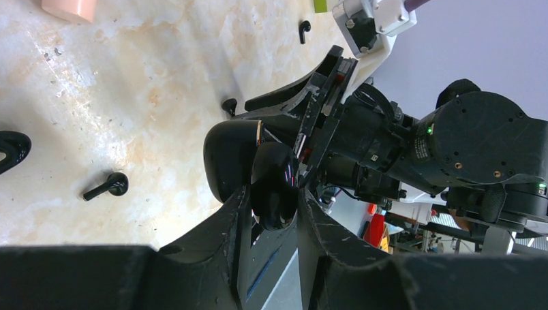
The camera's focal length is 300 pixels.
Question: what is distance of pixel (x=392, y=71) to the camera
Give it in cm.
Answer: It's roughly 72.3 centimeters from the lens.

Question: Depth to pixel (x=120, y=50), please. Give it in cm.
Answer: 21.6 centimeters, roughly.

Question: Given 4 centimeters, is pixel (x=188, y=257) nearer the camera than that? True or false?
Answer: false

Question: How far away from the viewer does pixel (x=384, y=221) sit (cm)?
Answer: I'd estimate 106.1 centimeters.

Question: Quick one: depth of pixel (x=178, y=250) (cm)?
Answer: Around 7.2 centimeters.

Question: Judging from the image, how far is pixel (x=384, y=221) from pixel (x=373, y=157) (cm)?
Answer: It comes to 89.6 centimeters.

